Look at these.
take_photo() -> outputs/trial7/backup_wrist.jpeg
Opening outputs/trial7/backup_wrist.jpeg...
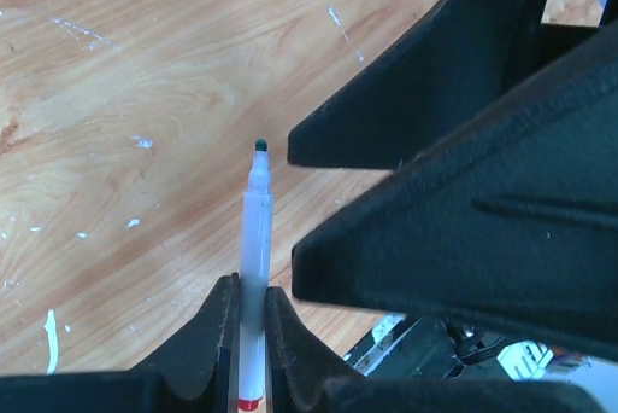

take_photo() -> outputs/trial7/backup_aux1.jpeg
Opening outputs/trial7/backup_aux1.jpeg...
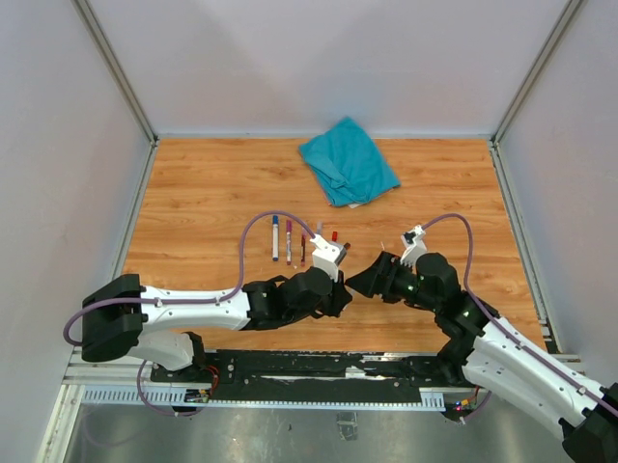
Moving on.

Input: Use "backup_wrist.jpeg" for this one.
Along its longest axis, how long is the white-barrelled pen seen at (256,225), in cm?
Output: 8.7
